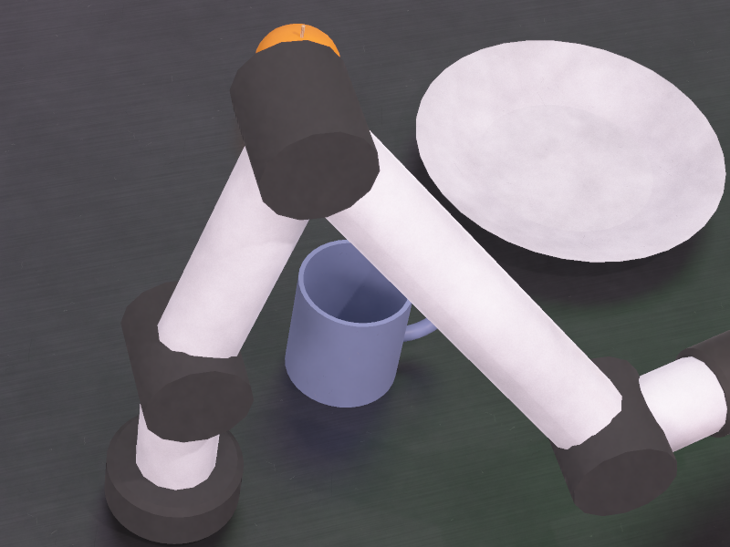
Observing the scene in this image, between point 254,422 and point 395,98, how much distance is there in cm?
32.6

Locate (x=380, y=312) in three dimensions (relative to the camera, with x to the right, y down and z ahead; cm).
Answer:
(1.0, 2.5, 135.6)

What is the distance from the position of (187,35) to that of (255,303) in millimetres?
476

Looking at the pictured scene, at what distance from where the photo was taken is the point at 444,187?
1.445 metres

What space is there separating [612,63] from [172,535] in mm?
539

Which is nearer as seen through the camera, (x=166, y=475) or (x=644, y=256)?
(x=166, y=475)

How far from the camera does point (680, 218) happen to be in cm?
146.6

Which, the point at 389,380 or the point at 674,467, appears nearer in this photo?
the point at 674,467

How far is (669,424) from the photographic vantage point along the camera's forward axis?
119.5cm

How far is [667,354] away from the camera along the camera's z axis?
4.594ft

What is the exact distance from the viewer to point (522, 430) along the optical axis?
1339 mm

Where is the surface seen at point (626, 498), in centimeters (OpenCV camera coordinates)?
(14.9, 12.8, 119.4)

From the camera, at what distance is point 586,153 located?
1516 mm

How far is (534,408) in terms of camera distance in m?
1.159

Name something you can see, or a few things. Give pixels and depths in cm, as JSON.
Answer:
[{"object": "mug", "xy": [341, 347], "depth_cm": 129.0}]

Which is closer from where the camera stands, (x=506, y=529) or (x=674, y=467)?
(x=674, y=467)

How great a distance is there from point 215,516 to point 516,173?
1.269 ft

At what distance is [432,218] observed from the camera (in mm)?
1088
